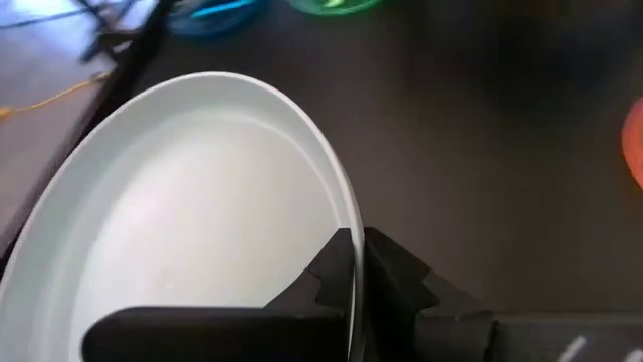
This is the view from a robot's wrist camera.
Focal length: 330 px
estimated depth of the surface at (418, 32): 13.7 in
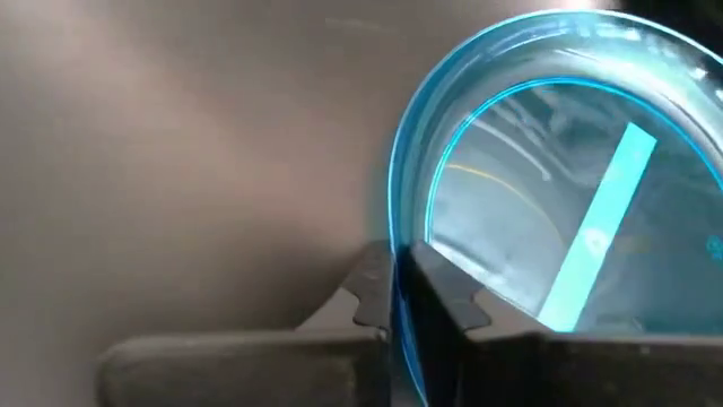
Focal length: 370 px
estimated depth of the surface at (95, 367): 3.7 in
